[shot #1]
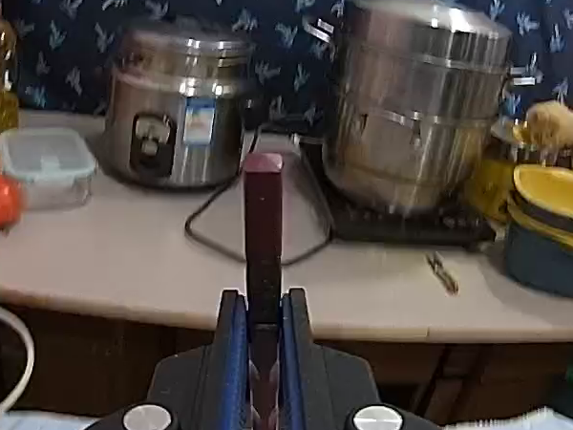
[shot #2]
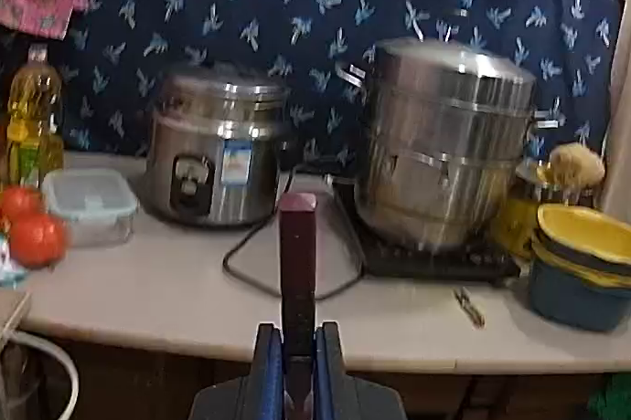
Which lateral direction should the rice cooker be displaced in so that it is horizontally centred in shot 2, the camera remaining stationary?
Right
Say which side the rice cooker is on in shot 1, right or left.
Left
